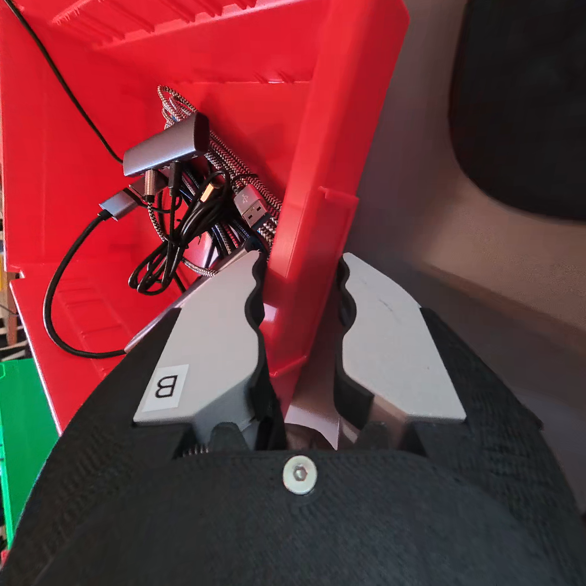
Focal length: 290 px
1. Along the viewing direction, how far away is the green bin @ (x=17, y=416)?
44.8 cm
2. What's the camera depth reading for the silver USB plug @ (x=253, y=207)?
14.6 cm
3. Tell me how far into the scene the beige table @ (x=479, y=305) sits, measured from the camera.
11.0 cm
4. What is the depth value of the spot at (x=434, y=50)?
11.0 cm
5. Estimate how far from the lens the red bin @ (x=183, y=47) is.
16.1 cm
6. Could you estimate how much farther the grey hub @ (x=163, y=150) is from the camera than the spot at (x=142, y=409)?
10.8 cm
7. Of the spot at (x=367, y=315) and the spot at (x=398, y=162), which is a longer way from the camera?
the spot at (x=398, y=162)
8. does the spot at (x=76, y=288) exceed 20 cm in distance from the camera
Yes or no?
yes
